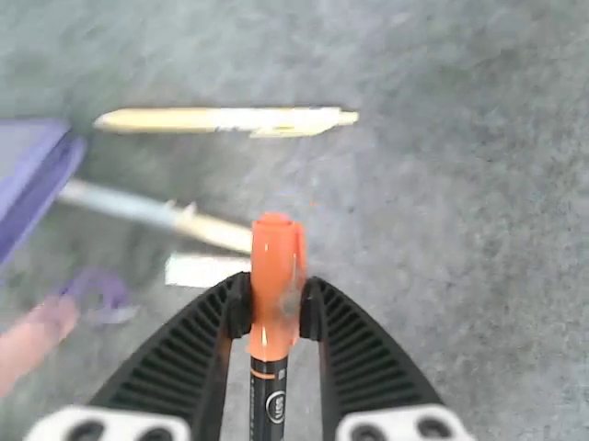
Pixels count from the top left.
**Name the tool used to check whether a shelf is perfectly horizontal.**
A spirit level

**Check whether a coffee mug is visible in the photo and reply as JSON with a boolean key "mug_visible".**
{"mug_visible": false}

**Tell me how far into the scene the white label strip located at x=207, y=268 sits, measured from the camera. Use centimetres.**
25.4 cm

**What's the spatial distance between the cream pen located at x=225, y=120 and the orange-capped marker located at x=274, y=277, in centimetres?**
14.0 cm

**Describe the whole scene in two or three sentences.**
A gripper with black fingers holds a marker with an orange cap and a black body above a mottled grey surface. Behind it are a yellow pen, a pale pen-like stick and a small white rectangular piece. Purple items and a pinkish, finger-like shape are at the left, all rather blurry.

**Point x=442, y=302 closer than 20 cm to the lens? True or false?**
false

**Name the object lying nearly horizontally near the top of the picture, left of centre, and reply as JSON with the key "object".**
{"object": "yellow pen"}

